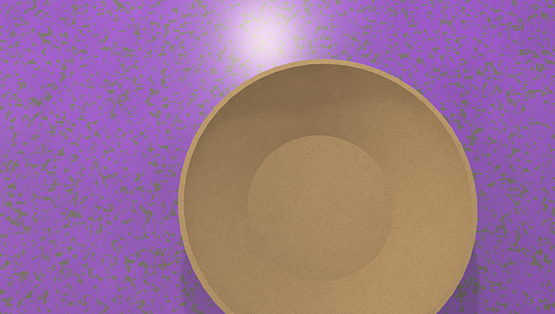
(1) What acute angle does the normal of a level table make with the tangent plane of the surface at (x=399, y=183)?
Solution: Around 49°
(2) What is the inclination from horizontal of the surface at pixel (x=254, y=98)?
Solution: Around 56°
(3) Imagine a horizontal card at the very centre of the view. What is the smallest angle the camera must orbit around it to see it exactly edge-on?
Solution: Around 76°
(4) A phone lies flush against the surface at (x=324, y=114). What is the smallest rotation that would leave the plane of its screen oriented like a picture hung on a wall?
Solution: Around 47°
